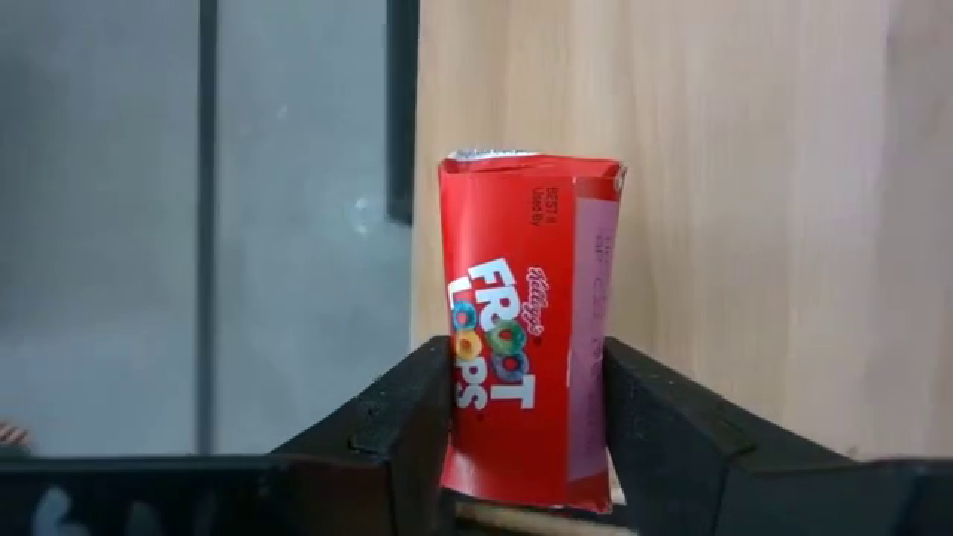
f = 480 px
> How long is the red cereal box, as best you can tell? In centimeters, please.
6.9
> The red cereal box: how wide? In centimeters, please.
3.0
